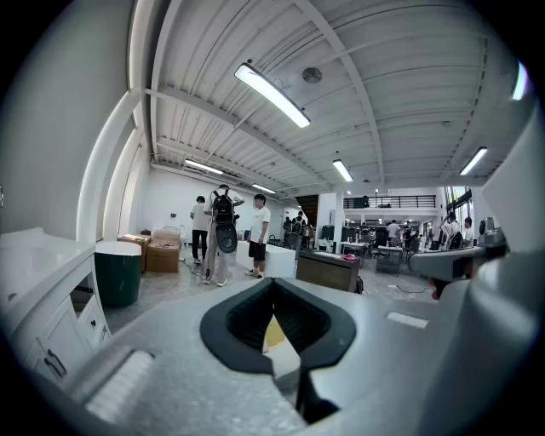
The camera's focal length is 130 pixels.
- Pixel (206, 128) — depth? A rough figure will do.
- approx. 2.1 metres
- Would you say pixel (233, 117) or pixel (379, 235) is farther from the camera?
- pixel (379, 235)
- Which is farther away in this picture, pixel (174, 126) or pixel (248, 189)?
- pixel (248, 189)
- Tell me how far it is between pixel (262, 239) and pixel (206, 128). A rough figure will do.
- approx. 2.4 metres
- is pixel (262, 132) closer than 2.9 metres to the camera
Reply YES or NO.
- YES
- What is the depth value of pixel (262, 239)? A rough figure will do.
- approx. 2.2 metres
